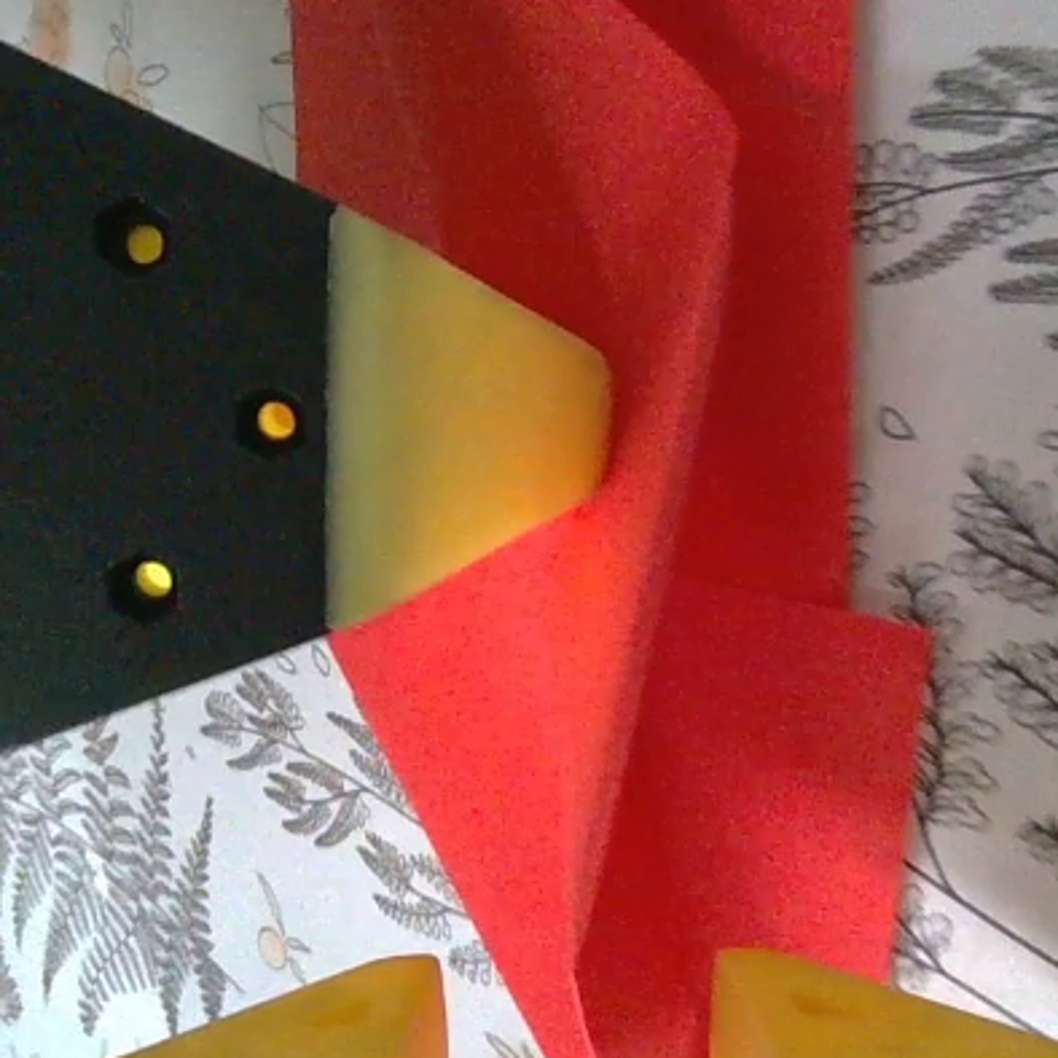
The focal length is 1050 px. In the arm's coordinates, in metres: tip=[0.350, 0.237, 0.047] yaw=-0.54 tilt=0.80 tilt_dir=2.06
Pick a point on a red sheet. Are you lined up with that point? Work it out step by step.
Red sheet: at (645, 726)
Going straight down, the gripper lands at: (767, 905)
Gap right in the picture: about -0.014 m
Gap up in the picture: about 0.019 m
Picture right, in the arm's axes = (cos(yaw), sin(yaw)) = (cos(-0.54), sin(-0.54)) = (0.858, -0.514)
Picture up, in the arm's axes = (-sin(yaw), cos(yaw)) = (0.514, 0.858)
Move = gap right * picture right + gap up * picture up = -0.014 * (0.858, -0.514) + 0.019 * (0.514, 0.858) = (-0.002, 0.023) m
New position = tip + move = (0.350, 0.237) + (-0.002, 0.023) = (0.348, 0.260) m
Length of the move = sqrt((-0.002)^2 + 0.023^2) = 0.023 m
Lined up (within 0.02 m)? 0.023 >= 0.02, so no
